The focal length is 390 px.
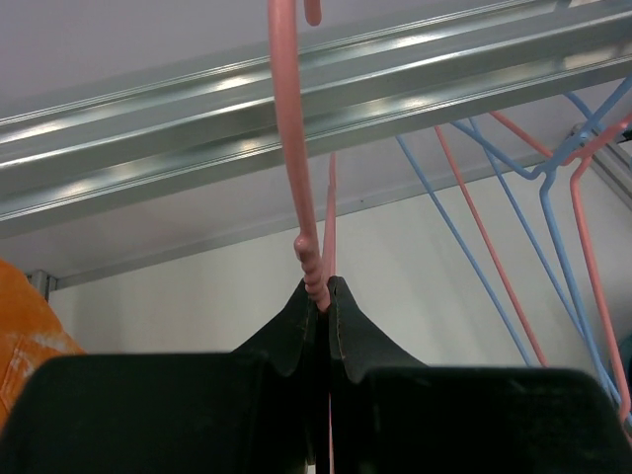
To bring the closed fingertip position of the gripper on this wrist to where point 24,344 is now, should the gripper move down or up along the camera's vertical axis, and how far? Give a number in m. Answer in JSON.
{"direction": "down", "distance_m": 0.081}

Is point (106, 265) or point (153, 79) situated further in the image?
point (106, 265)

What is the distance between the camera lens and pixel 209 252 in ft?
2.19

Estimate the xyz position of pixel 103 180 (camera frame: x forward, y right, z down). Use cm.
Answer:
(12.4, -7.1, -1.9)

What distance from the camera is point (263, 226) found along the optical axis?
0.69 metres

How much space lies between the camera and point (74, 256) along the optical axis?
2.083 feet

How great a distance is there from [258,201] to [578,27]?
1.829 feet

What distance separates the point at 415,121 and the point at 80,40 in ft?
1.25

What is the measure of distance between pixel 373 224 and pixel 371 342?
0.59 meters

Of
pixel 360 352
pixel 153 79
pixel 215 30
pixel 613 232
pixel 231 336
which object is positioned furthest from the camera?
pixel 613 232

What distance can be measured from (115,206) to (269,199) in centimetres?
52.1

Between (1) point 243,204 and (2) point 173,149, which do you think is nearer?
(2) point 173,149

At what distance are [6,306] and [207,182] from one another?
13.68 inches

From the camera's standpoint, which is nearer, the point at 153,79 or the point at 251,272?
the point at 153,79

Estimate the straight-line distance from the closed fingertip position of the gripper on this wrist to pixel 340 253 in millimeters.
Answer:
501

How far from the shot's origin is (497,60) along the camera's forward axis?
122 millimetres

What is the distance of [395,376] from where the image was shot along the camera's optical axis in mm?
34

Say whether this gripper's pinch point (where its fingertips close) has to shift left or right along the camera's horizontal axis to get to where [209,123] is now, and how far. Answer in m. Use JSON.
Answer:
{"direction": "left", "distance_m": 0.034}

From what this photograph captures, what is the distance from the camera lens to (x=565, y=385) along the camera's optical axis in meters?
0.03

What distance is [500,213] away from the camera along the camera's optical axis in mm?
668

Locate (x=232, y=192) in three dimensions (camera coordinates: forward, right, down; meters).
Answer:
(0.609, -0.140, -0.072)

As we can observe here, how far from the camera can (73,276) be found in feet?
2.17

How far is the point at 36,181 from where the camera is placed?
0.371 ft

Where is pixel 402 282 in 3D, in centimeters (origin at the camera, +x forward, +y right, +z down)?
(61.3, 12.9, 7.2)

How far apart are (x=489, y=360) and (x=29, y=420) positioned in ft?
1.96

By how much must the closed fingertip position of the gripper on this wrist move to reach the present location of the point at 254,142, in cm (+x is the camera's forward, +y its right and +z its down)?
(-2.2, -2.3, -5.1)

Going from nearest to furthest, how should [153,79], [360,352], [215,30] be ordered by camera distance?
1. [360,352]
2. [153,79]
3. [215,30]
